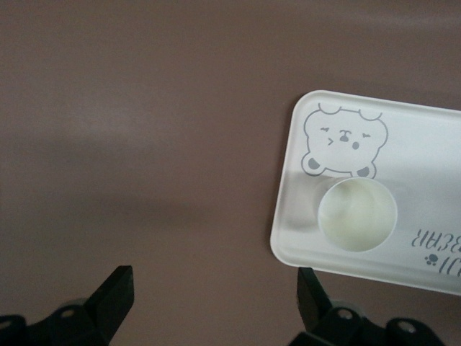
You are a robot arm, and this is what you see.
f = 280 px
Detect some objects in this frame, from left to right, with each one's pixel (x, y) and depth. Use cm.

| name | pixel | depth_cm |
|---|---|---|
| white cup | [354, 214] | 35.4 |
| white tray | [414, 150] | 34.1 |

